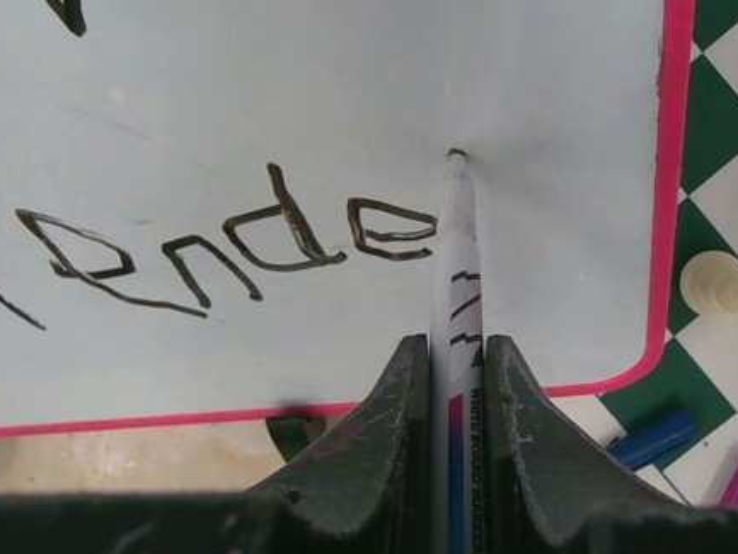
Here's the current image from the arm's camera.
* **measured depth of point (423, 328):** 9.0 inches.
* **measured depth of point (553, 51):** 5.8 inches.
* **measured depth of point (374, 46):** 6.0 inches.
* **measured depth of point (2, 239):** 8.5 inches.
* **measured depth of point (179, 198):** 7.7 inches.
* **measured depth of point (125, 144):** 7.2 inches.
